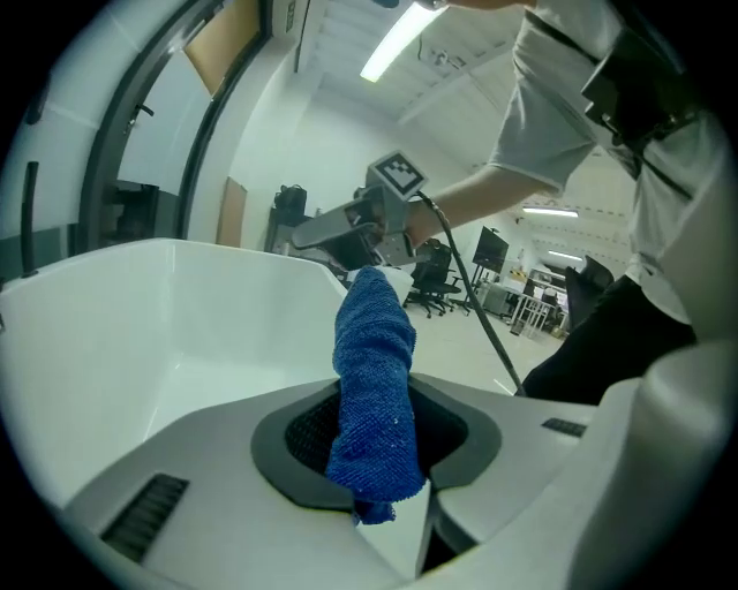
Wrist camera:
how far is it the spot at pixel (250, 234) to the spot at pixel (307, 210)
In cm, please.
66.9 cm
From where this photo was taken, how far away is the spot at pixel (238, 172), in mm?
1041 mm
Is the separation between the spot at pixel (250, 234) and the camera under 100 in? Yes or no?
yes
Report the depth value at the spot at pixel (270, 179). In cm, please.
144.9 cm
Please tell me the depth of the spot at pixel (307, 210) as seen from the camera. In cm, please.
179.5 cm
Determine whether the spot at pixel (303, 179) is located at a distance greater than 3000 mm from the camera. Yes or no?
no
